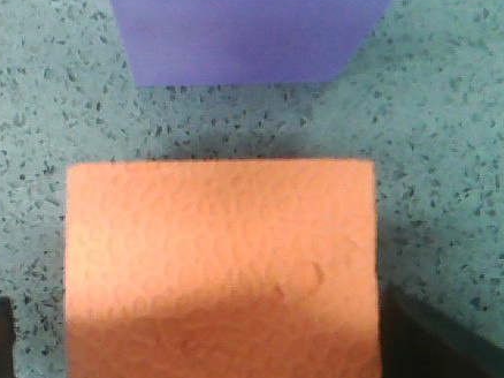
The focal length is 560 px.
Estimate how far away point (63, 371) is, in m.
0.163
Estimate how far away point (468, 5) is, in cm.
17.5
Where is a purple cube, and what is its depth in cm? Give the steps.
Position in the image: (203, 16)
Endpoints: (116, 19), (378, 19)
Span in the image = 378 − 116 = 262 px
Actual span ≈ 5.9 cm
Distance = focal length × actual span ÷ span in the image = 560 × 5.9 ÷ 262 = 12.6 cm
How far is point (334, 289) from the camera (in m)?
0.106
